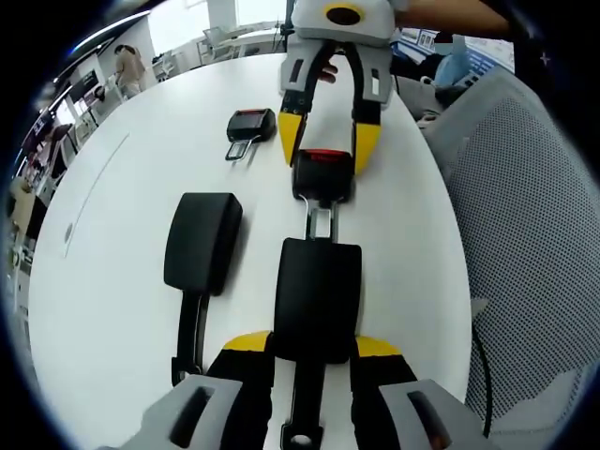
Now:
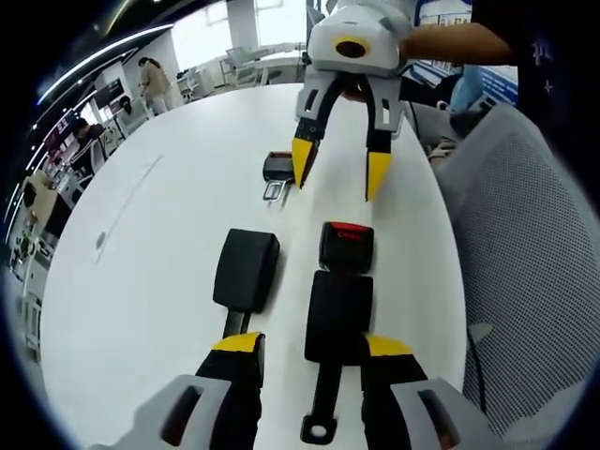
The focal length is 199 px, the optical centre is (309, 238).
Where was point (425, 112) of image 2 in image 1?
[408, 86]
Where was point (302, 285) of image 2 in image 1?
[270, 254]
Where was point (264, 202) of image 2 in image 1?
[227, 163]
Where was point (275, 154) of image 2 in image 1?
[241, 112]
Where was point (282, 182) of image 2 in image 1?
[248, 141]
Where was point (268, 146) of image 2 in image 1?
[236, 108]
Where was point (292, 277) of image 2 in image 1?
[257, 247]
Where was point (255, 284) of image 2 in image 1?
[209, 257]
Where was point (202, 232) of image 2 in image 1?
[160, 205]
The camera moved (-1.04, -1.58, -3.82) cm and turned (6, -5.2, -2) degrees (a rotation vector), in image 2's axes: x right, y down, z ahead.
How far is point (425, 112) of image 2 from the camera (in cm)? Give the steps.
Match in image 1: (408, 86)
Lens distortion: too large to triangulate
Depth ≈ 76.5 cm
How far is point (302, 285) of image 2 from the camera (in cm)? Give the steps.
Match in image 1: (270, 254)
Lens distortion: small
Without the rotation = (270, 254) rotated by (-6, 5.2, 2) degrees = (287, 274)
Shift in x = 287 - 302 = -15 px
Pixels from centre = 287 - 309 = -22 px
Depth = (focal length × move right - pixels from centre × move ahead) / shift = (199 × (-1.04) - (-22) × (-3.82)) / (-15) = (-206.96 - 84.04) / (-15) = -291 / (-15) = 19.4 cm
